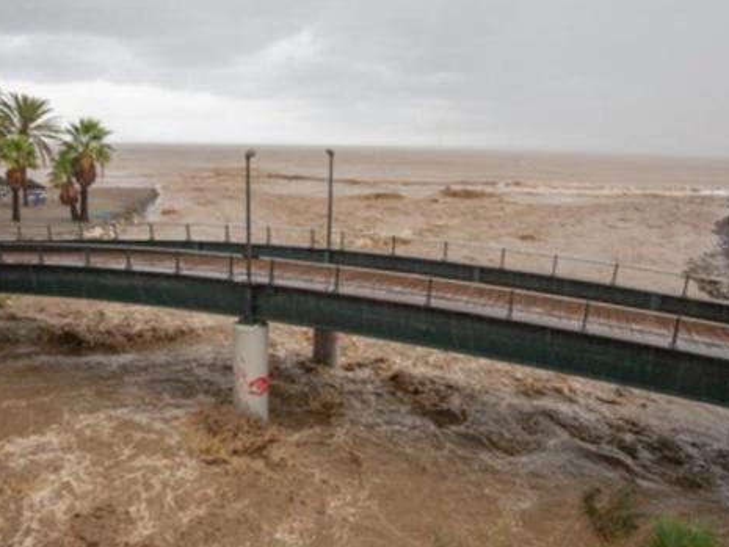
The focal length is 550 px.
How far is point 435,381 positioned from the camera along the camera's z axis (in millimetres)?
23681

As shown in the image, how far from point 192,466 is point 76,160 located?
37533mm

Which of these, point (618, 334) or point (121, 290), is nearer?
point (618, 334)

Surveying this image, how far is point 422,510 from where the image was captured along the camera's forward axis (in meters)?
15.5

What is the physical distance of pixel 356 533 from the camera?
14.3 meters

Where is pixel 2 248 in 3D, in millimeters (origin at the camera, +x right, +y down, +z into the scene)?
(-16287, -1101, 23070)

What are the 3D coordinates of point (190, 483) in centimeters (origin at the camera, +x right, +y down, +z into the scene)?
(-504, 604, 1561)

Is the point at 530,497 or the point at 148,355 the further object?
the point at 148,355

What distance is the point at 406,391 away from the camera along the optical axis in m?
22.7

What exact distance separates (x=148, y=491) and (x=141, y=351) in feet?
35.1

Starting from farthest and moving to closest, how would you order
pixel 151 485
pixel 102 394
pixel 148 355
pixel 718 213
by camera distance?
pixel 718 213 → pixel 148 355 → pixel 102 394 → pixel 151 485

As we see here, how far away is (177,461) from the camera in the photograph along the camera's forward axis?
54.5ft

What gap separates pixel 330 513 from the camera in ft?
49.1

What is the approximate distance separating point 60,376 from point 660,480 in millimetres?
21586

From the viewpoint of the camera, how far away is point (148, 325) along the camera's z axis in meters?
27.3

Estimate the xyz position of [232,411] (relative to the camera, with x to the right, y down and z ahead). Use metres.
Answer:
(-4.65, 4.82, 19.02)

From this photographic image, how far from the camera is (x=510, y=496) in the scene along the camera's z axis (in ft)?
54.0

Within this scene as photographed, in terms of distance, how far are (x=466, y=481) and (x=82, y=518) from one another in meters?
10.7

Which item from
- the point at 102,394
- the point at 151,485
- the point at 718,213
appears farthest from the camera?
the point at 718,213

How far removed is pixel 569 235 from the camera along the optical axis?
5999 cm

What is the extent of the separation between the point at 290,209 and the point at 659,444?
5816 cm

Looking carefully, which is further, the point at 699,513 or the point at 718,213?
the point at 718,213

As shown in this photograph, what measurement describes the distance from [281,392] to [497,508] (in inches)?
363
